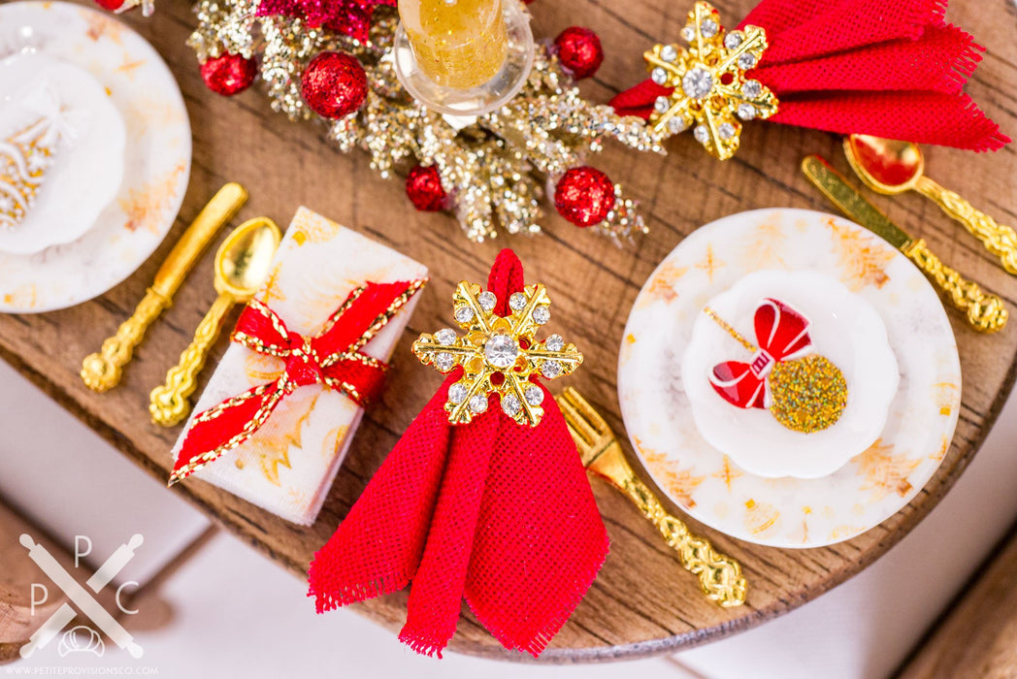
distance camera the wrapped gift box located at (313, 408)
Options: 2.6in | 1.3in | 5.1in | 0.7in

2.6in

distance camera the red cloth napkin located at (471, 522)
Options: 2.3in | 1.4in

2.3in

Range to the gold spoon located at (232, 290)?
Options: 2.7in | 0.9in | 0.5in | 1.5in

2.7in

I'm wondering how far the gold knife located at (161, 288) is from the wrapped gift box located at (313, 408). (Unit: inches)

0.6in

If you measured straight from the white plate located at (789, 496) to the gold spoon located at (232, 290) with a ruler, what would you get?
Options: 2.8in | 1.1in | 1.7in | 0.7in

1.7in

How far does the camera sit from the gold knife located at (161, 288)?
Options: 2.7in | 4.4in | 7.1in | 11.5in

2.7in

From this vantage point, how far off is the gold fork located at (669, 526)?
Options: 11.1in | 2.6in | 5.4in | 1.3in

2.6in

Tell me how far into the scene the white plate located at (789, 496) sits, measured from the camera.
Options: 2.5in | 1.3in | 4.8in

2.5in

